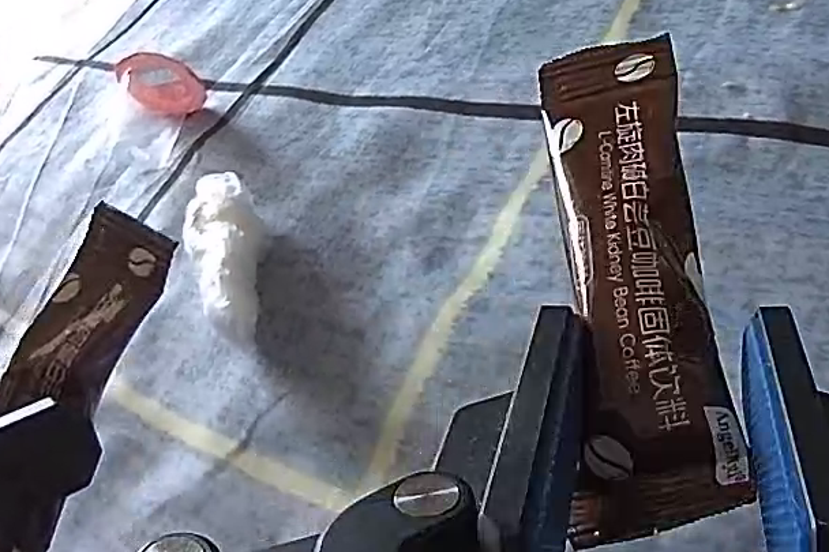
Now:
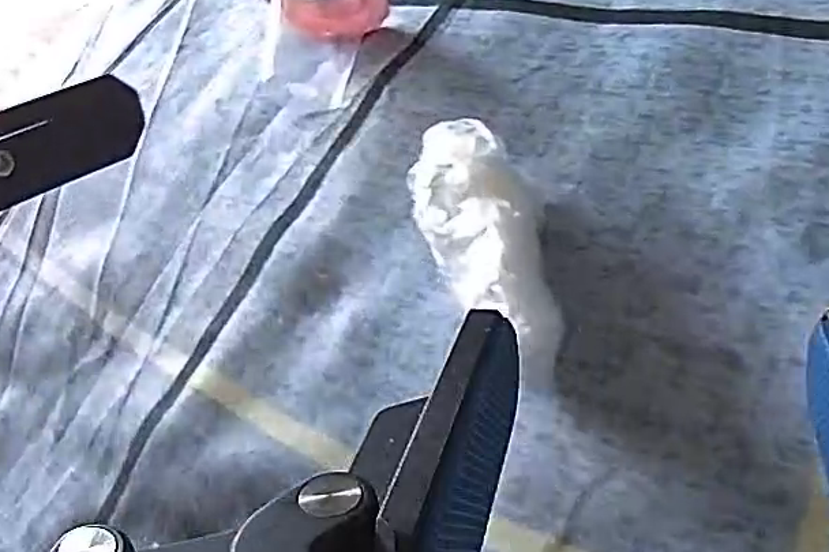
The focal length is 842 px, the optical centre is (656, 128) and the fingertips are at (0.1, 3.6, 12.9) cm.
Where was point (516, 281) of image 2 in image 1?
[231, 278]
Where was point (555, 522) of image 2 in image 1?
[240, 433]
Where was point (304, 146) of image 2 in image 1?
[139, 194]
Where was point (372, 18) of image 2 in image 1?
[194, 101]
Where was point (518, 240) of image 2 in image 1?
[238, 251]
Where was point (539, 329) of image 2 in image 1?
[240, 310]
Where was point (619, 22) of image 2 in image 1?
[355, 105]
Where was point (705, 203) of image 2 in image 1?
[372, 234]
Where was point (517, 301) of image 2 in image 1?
[230, 292]
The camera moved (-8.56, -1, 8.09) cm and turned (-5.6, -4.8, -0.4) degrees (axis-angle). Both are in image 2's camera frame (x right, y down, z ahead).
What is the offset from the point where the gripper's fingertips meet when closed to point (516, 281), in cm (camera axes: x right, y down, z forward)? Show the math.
Match in image 1: (231, 278)
Lens distortion: too large to triangulate
Estimated depth ≈ 17.0 cm
Right of the camera = (x - centre x) · depth / focal length = (516 - 656) · 17.0 / 842 = -2.8 cm
Down from the camera = (y - centre y) · depth / focal length = (281 - 128) · 17.0 / 842 = 3.1 cm
From the fingertips = (right, down, depth) - fingertips = (-2.8, 3.1, 17.0) - (0.1, 3.6, 12.9) = (-2.9, -0.5, 4.1) cm
Between the fingers? no
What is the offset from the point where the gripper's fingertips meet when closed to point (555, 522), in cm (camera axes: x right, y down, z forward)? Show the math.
Match in image 1: (240, 433)
Lens distortion: too large to triangulate
Estimated depth ≈ 15.4 cm
Right of the camera ≈ -2.0 cm
Down from the camera ≈ 7.9 cm
From the fingertips = (right, down, depth) - fingertips = (-2.0, 7.9, 15.4) - (0.1, 3.6, 12.9) = (-2.1, 4.3, 2.5) cm
Between the fingers? no
